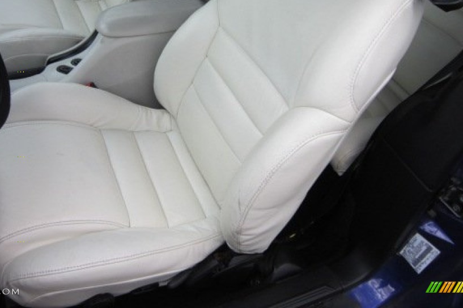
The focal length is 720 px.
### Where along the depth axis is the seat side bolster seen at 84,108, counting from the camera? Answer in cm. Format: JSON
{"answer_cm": 184.2}

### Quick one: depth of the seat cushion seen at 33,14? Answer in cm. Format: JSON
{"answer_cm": 227.2}

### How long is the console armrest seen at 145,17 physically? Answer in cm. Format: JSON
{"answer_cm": 30.4}

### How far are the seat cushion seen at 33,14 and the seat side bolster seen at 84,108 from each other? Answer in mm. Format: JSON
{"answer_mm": 564}

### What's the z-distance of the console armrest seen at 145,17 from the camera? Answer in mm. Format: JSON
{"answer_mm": 2001}

